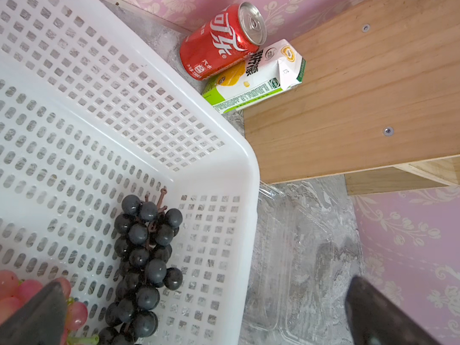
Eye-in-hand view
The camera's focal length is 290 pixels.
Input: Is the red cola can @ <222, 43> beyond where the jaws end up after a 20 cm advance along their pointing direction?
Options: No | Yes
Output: Yes
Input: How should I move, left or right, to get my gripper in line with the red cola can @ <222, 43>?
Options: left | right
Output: right
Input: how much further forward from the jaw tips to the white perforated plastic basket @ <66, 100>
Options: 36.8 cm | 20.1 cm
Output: 20.1 cm
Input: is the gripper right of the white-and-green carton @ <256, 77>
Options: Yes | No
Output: No
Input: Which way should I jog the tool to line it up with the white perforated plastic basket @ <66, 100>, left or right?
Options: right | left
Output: left
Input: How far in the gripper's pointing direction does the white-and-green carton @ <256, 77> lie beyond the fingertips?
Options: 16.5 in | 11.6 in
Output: 11.6 in
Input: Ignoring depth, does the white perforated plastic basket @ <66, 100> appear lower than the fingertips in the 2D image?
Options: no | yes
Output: no
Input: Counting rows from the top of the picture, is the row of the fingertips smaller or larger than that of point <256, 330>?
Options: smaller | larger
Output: smaller
